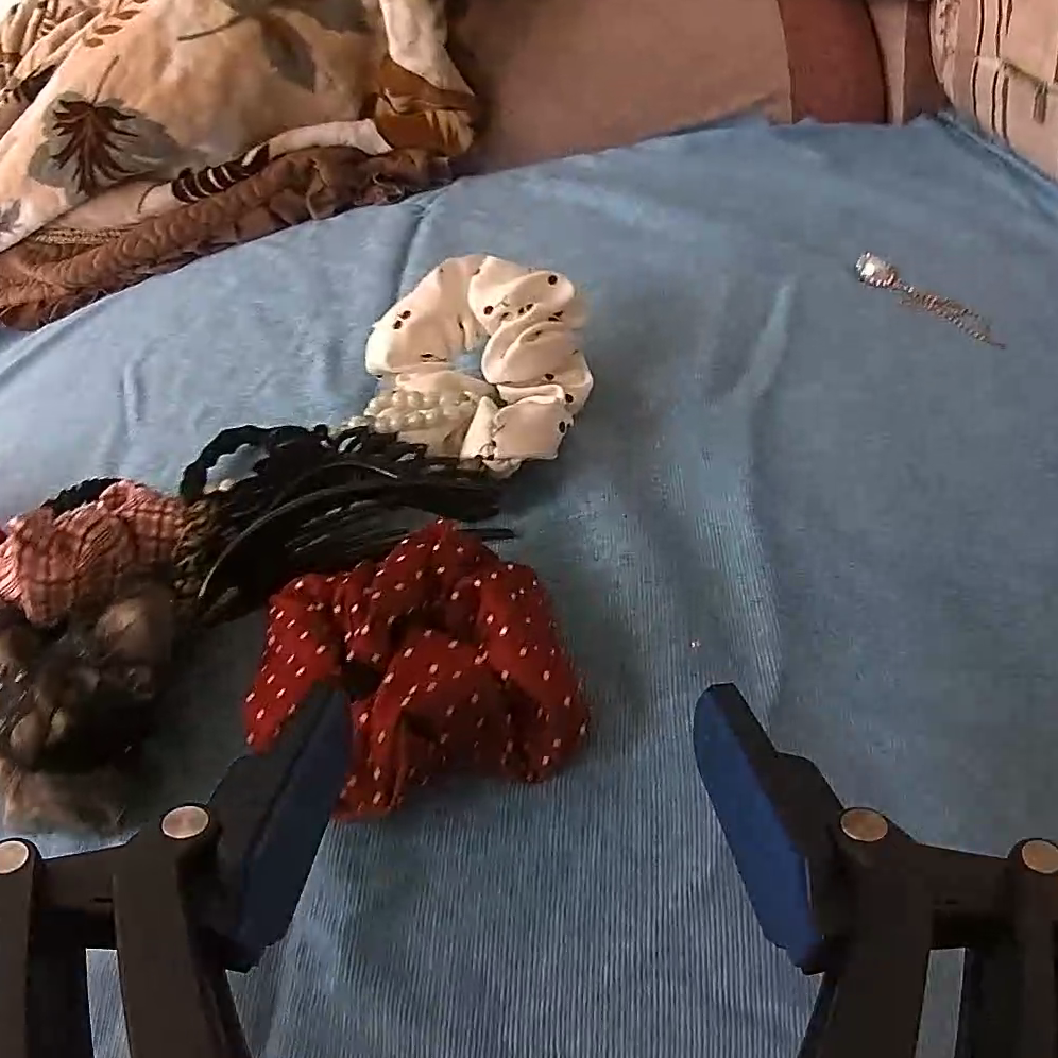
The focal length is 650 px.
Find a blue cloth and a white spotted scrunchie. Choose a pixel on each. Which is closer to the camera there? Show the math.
Blue cloth: pixel (972, 576), depth ≈ 16.7 cm
White spotted scrunchie: pixel (500, 417), depth ≈ 20.3 cm
Depths: 16.7 < 20.3
Closer to the camera: blue cloth
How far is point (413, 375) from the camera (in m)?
0.23
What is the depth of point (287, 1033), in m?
0.12
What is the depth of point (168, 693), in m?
0.20
